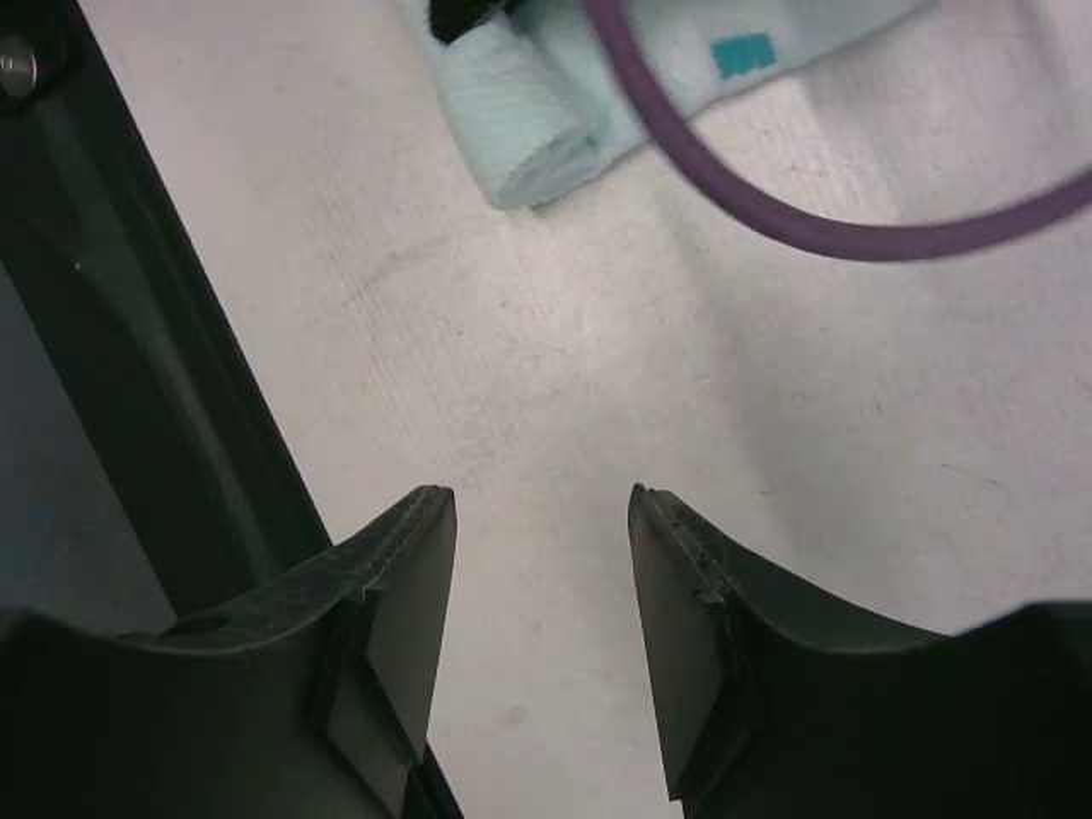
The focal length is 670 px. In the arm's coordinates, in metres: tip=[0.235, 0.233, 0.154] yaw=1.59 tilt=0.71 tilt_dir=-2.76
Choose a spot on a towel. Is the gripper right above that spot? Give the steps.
Towel: at (540, 118)
Going straight down, the gripper lands at: (637, 379)
Offset right in the image: about -0.032 m
Offset up in the image: about 0.100 m
Image right, in the arm's axes = (cos(yaw), sin(yaw)) = (cos(1.59), sin(1.59)) = (-0.019, 1.000)
Image up, in the arm's axes = (-sin(yaw), cos(yaw)) = (-1.000, -0.019)
Move = offset right * image right + offset up * image up = -0.032 * (-0.019, 1.000) + 0.100 * (-1.000, -0.019) = (-0.099, -0.034) m
New position = tip + move = (0.235, 0.233) + (-0.099, -0.034) = (0.136, 0.199) m
Distance to move = sqrt((-0.099)^2 + (-0.034)^2) = 0.105 m
Lined up (within 0.02 m)? 0.105 >= 0.02, so no
